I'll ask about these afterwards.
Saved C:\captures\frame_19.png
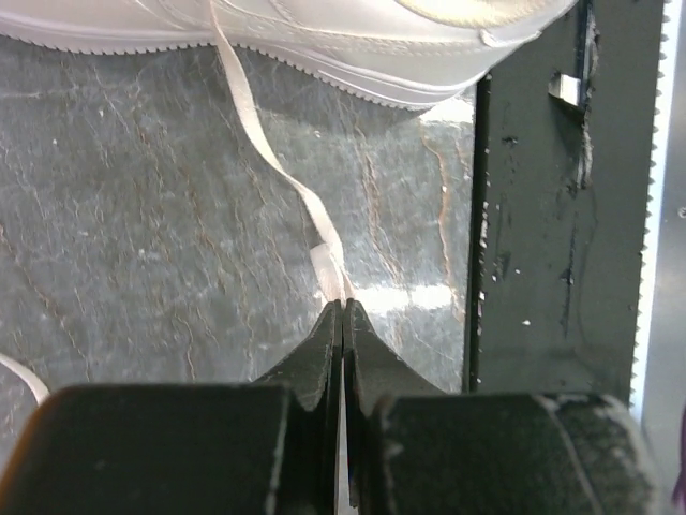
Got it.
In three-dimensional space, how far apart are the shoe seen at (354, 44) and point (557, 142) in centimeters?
15.6 centimeters.
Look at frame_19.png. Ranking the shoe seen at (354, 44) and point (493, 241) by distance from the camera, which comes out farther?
Point (493, 241).
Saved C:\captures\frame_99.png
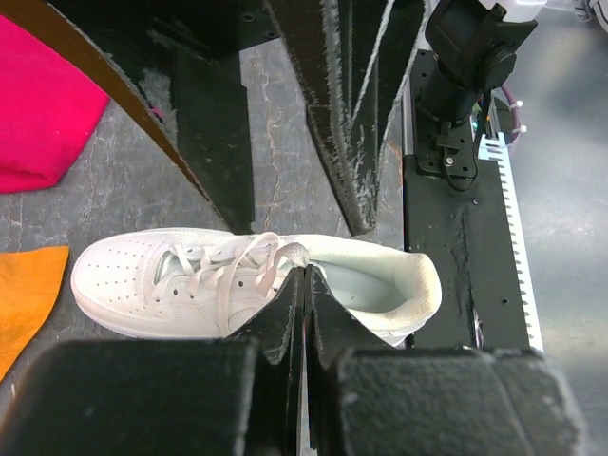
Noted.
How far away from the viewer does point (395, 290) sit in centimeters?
28.7 centimeters.
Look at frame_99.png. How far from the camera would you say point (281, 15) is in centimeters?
8.2 centimeters.
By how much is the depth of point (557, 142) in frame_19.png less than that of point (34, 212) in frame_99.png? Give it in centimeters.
10.1 centimeters.
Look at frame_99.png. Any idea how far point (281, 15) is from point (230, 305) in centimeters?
20.6 centimeters.
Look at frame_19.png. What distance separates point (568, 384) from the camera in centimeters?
27.5 centimeters.
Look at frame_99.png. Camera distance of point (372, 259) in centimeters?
27.9 centimeters.
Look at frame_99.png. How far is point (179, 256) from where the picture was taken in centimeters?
27.2 centimeters.
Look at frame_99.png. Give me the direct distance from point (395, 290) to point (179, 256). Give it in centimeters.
16.5 centimeters.
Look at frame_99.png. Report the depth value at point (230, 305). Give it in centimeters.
25.5 centimeters.
